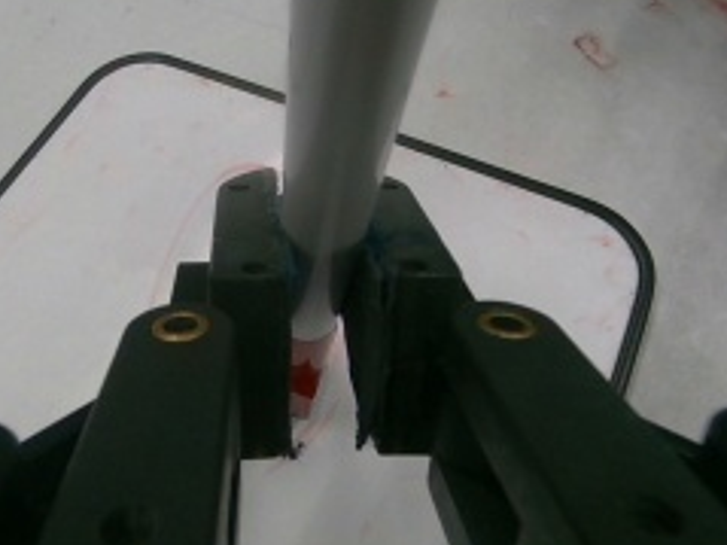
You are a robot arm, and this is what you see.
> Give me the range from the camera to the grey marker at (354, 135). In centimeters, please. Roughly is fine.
7
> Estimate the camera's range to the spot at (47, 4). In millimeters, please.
205
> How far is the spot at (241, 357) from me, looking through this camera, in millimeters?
82
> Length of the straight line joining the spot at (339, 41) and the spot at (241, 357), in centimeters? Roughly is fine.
4
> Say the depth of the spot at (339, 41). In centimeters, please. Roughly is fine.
6
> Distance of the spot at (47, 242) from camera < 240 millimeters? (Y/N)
Y
